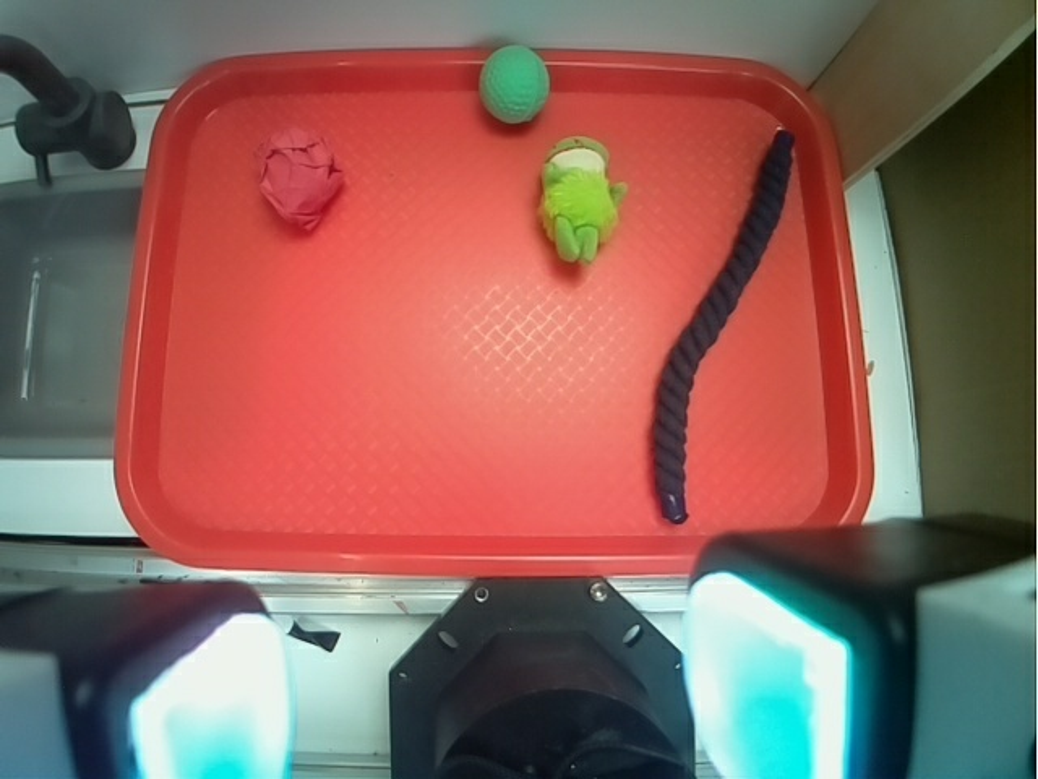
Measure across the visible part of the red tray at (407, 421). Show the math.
True size: about 23.7 cm
Opposite edges: (493, 120), (493, 575)
Size in the image = 575 - 120 = 455 px
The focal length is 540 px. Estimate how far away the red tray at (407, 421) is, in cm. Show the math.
Distance from the camera = focal length * true size / size in the image = 540 * 23.7 / 455 = 28.1 cm
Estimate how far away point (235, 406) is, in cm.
27.1
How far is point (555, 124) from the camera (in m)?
0.287
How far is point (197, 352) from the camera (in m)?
0.273
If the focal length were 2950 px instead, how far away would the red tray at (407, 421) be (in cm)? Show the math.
Distance from the camera = focal length * true size / size in the image = 2950 * 23.7 / 455 = 153.7 cm
